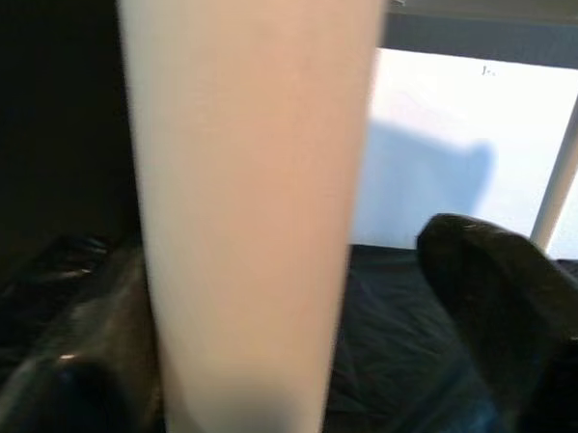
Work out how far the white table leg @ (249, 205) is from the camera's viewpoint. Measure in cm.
Around 5.9 centimetres.
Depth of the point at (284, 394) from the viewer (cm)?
Around 7.3 centimetres.
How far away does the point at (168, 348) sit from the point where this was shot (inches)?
Around 2.8 inches.
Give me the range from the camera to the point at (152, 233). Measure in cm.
Around 6.5 centimetres.
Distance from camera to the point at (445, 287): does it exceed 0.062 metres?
Yes.
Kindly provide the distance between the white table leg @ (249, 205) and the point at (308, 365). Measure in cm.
Around 3.4 centimetres.
